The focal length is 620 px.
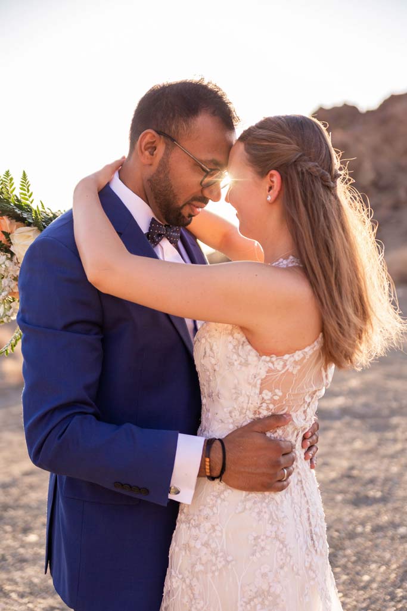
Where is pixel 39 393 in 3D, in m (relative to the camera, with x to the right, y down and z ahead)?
(-0.53, 0.28, 1.99)

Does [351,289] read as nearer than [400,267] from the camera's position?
Yes

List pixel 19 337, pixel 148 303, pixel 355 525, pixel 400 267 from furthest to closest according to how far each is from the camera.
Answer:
pixel 400 267
pixel 355 525
pixel 19 337
pixel 148 303

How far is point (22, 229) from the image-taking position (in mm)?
2545

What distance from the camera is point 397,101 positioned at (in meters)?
40.7

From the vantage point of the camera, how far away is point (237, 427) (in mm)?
2186

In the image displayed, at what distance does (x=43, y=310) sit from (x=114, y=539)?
0.83 m

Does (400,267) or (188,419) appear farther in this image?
(400,267)

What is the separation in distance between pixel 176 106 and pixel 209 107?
132mm

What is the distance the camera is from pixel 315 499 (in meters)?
2.33

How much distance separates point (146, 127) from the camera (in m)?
2.60

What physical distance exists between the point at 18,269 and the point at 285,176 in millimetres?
1190

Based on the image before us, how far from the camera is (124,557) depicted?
216cm

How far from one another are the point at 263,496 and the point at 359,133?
40.9 m

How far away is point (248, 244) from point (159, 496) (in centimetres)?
163

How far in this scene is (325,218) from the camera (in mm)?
2137

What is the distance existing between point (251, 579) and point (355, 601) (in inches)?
102

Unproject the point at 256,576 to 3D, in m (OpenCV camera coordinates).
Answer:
(0.18, 0.91, 2.10)

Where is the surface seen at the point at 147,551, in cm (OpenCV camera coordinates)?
(-20, 87, 220)

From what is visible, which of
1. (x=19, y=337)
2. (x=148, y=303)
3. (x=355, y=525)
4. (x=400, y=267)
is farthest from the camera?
(x=400, y=267)

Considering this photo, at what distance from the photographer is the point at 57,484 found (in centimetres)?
238

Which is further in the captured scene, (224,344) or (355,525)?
(355,525)

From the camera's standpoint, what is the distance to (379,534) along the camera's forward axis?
5129 millimetres
